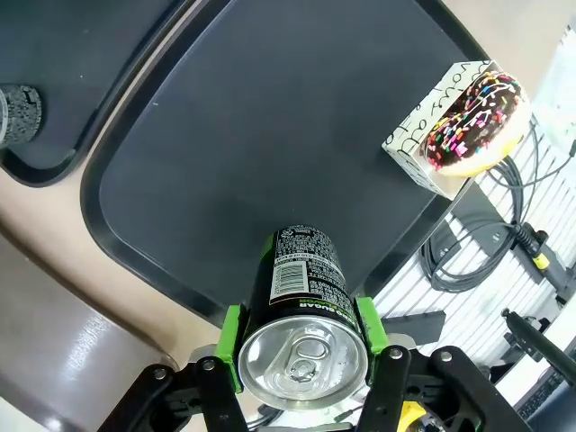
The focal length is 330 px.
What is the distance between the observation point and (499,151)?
0.169 metres

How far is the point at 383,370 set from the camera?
99 mm

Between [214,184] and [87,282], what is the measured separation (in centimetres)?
15.6

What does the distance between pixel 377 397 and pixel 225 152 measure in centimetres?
20.1

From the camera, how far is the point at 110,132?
0.222 meters

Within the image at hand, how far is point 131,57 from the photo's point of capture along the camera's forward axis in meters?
0.207

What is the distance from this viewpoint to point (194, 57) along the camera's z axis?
0.706 feet

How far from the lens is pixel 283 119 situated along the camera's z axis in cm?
23.8

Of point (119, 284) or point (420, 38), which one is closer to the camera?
point (420, 38)

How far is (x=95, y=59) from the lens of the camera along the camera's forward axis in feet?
0.665

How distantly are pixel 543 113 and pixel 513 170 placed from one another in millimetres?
123

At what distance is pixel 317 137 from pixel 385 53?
0.295 feet

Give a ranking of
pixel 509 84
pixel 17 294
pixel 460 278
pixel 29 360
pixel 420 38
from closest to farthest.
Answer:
pixel 509 84 → pixel 420 38 → pixel 17 294 → pixel 29 360 → pixel 460 278

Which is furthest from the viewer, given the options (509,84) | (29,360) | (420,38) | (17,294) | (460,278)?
(460,278)

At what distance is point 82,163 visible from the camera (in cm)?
22.8

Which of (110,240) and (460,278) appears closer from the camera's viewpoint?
(110,240)

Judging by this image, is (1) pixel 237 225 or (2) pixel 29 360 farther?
(2) pixel 29 360

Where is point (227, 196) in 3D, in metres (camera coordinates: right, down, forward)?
(-0.048, -0.019, 0.252)

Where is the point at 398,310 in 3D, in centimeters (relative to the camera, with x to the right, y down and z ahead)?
(18.0, 14.8, 50.0)

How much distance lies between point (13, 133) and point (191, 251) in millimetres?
179

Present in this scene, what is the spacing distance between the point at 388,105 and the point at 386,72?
0.027m

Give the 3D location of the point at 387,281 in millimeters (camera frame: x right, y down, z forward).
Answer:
(93, 57, 292)

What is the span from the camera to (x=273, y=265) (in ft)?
0.528
